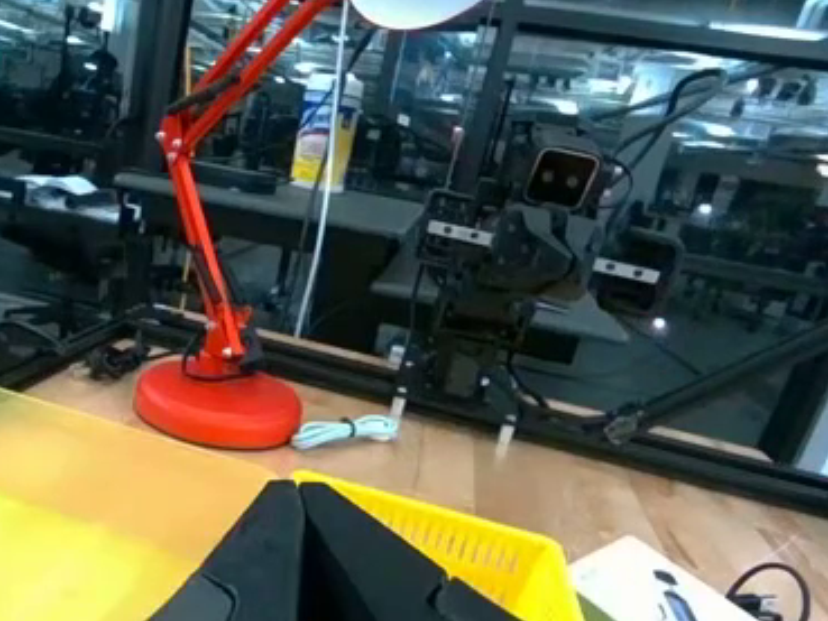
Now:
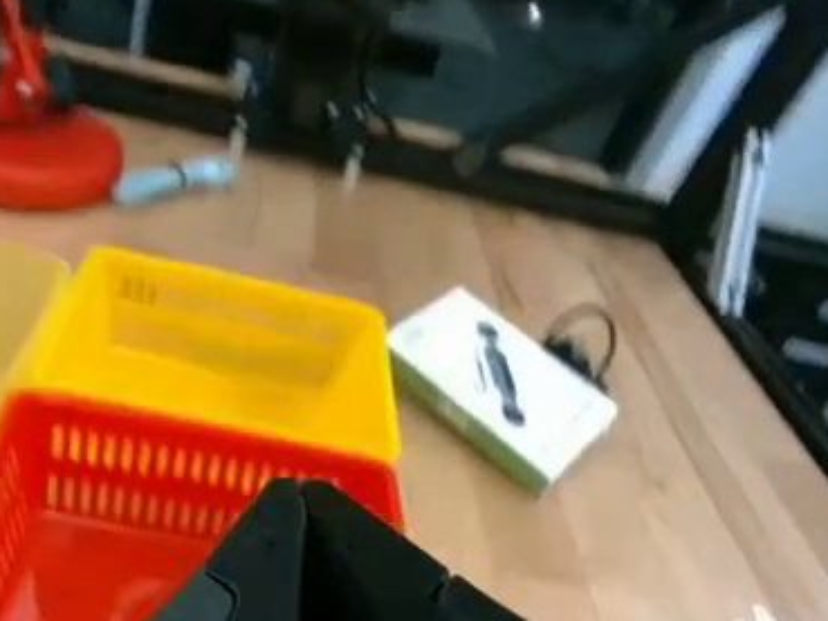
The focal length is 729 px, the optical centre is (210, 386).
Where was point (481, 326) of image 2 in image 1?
[657, 572]
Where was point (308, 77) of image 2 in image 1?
[461, 352]
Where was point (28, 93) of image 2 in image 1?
[228, 353]
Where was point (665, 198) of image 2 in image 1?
out of view
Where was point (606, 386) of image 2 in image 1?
out of view
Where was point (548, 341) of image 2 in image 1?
[731, 598]
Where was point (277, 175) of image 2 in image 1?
[436, 435]
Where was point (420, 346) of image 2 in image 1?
[595, 583]
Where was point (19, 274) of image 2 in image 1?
[232, 484]
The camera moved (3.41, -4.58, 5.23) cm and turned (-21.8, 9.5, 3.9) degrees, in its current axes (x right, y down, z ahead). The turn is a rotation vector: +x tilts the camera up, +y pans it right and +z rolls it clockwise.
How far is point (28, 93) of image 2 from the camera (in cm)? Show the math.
Match in image 1: (228, 353)
Lens distortion: small
Corrected for the turn = (228, 353) rotated by (21.8, -9.5, -3.9) degrees = (88, 56)
Parallax in x = 88 − 28 = 60 px
Pixels from centre = 88 − 210 = -122 px
Depth = (focal length × move right − pixels from centre × move ahead) ÷ parallax = (729 × 3.41 − (-122) × 5.23) ÷ 60 = (2485.89 − (-638.06)) ÷ 60 = 3123.95 ÷ 60 = 52.1 cm
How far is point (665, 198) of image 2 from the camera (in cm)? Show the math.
Match in image 1: out of view, so can't triangulate
Depth by eye ≈ 68.8 cm
